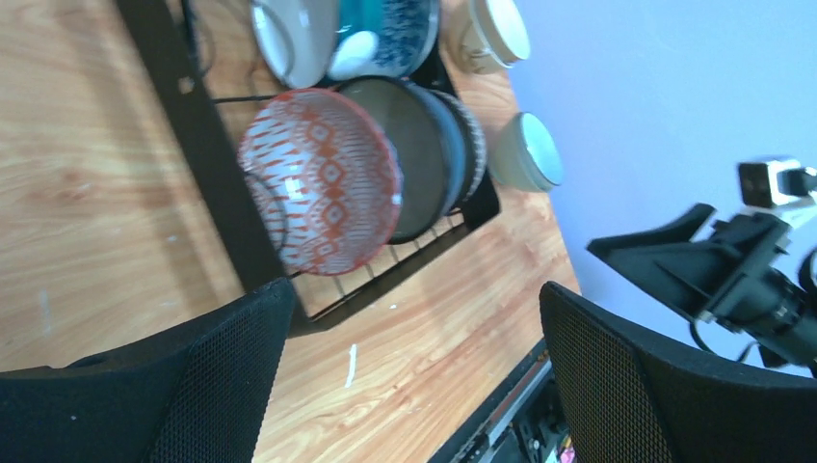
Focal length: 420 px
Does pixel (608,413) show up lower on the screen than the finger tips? Yes.
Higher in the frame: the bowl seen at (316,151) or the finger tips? The bowl seen at (316,151).
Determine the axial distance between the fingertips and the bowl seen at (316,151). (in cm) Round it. 13 cm.
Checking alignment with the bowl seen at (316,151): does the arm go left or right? Left.
